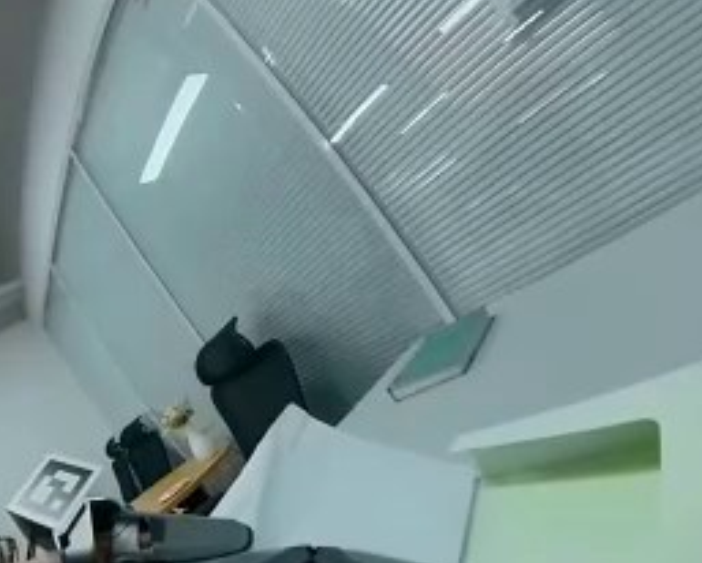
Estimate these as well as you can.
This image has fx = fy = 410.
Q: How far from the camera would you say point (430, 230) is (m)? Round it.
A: 1.08
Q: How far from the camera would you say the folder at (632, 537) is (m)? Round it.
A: 0.21
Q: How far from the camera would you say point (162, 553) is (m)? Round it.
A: 0.25
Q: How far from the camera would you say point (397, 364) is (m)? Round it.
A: 1.09
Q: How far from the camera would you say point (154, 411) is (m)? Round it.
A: 2.53
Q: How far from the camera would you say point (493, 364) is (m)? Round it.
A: 0.66
